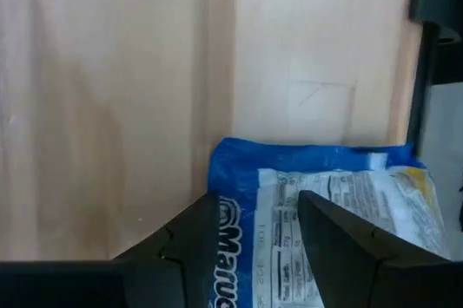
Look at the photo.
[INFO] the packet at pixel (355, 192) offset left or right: Right: 0.04 meters
